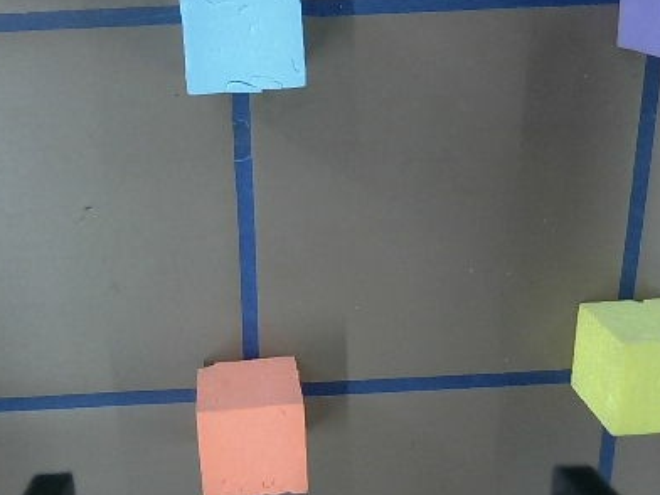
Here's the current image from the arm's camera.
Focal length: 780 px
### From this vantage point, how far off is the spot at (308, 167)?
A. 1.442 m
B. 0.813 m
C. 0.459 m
C.

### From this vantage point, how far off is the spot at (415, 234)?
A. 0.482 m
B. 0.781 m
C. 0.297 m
A.

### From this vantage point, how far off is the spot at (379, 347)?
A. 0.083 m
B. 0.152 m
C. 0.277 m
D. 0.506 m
D.

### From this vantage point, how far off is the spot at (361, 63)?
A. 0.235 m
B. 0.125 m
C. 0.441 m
C.

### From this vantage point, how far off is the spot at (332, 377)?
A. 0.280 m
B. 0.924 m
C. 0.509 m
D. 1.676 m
C.

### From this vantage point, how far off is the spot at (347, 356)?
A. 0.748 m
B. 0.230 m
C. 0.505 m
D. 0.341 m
C.

